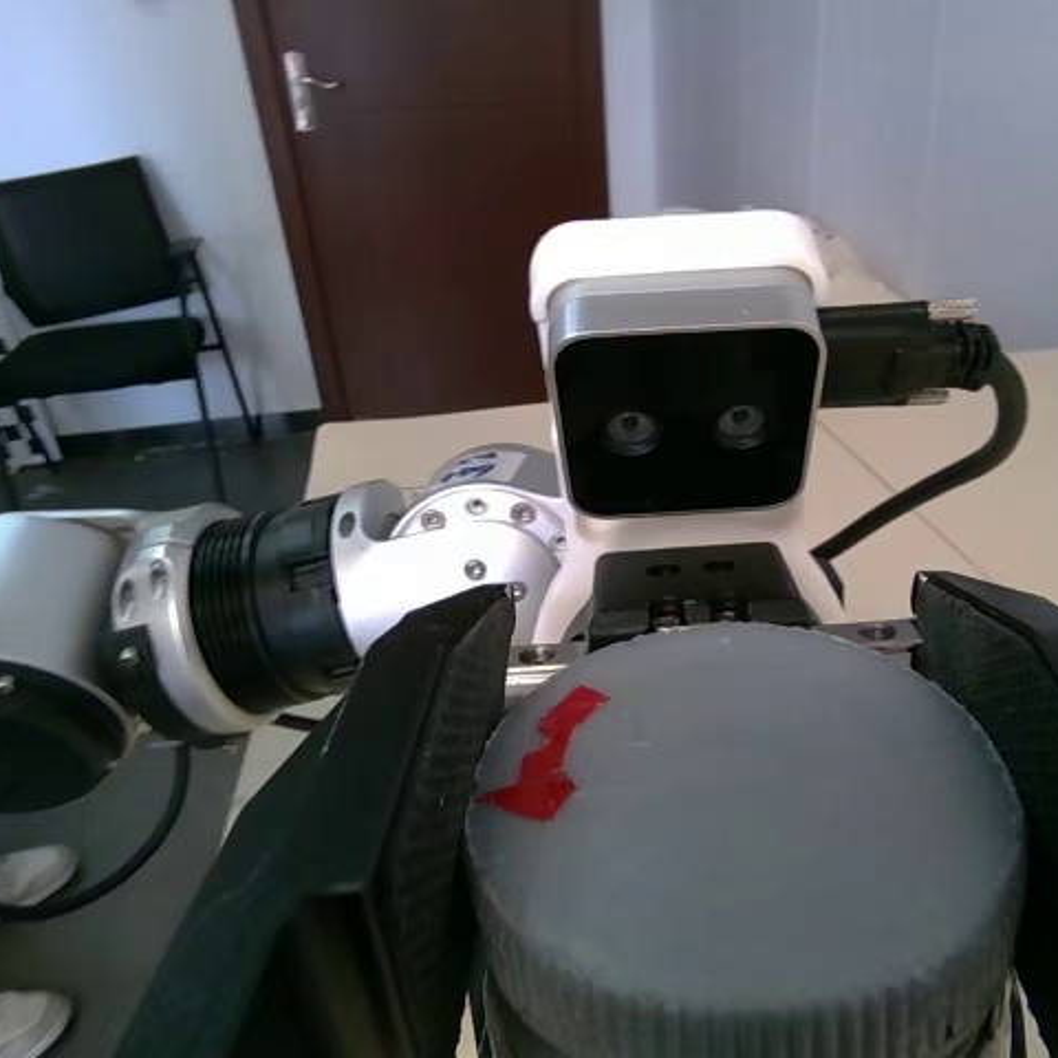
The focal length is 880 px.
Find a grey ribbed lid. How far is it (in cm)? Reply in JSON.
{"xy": [774, 865], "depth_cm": 6.8}
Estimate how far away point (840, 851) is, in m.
0.069
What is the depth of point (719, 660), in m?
0.087
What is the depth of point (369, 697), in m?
0.071
